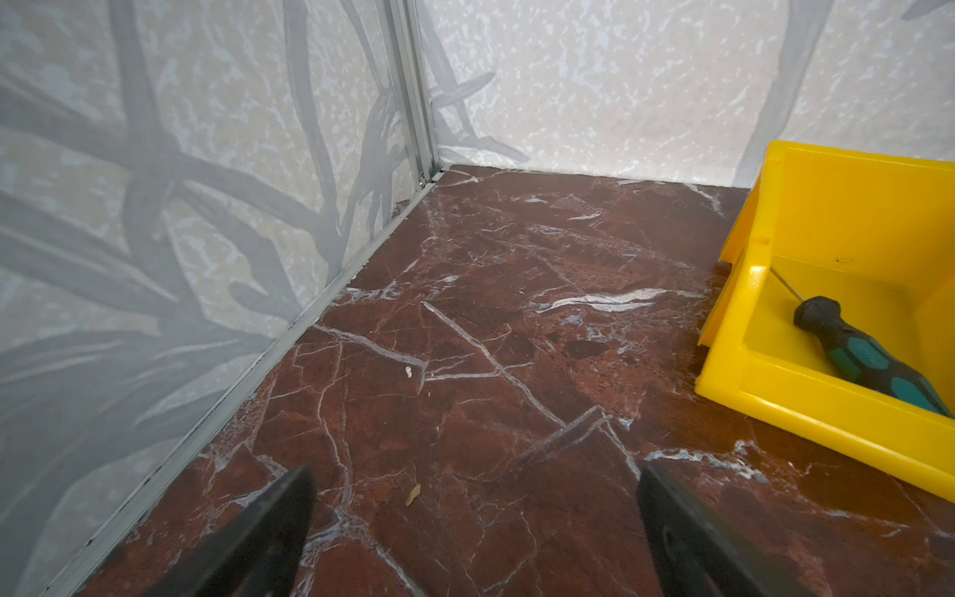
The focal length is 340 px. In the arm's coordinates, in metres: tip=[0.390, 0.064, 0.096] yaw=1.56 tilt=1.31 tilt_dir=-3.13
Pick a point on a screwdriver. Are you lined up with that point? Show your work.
Screwdriver: pixel (868, 362)
Spot straight below the gripper: (490, 569)
Error right in the image ≈ 0.204 m
Error up in the image ≈ 0.071 m
Image right, in the arm's axes = (cos(yaw), sin(yaw)) = (cos(1.56), sin(1.56)) = (0.011, 1.000)
Image up, in the arm's axes = (-sin(yaw), cos(yaw)) = (-1.000, 0.011)
Move = error right × image right + error up × image up = 0.204 × (0.011, 1.000) + 0.071 × (-1.000, 0.011) = (-0.069, 0.205) m
New position = tip + move = (0.390, 0.064) + (-0.069, 0.205) = (0.321, 0.269) m
Distance to move = √((-0.069)² + 0.205²) = 0.216 m
Lined up (within 0.02 m)? 0.216 ≥ 0.02, so no
